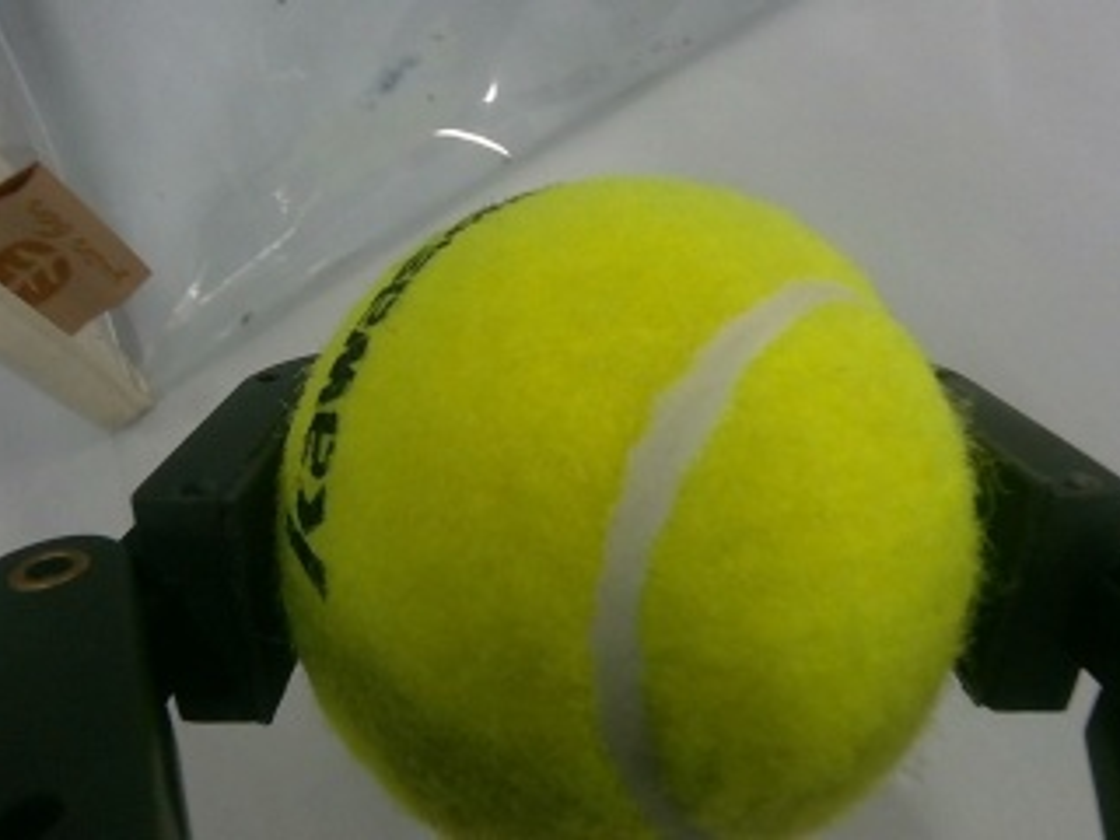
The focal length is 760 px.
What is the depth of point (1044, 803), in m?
0.131
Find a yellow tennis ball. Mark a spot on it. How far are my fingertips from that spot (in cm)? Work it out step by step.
Where the fingertips would meet: pixel (601, 463), depth ≈ 11.2 cm
Yellow tennis ball: pixel (628, 495), depth ≈ 5.4 cm
Forward = object depth − fingertip depth = 5.4 − 11.2 = -5.8 cm
Right of the fingertips ≈ -0.3 cm
Down from the fingertips ≈ -0.1 cm
Distance = √(forward² + right² + down²) = √((-5.8)² + (-0.3)² + (-0.1)²) = 5.8 cm
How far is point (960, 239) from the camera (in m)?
0.152
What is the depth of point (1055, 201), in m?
0.152
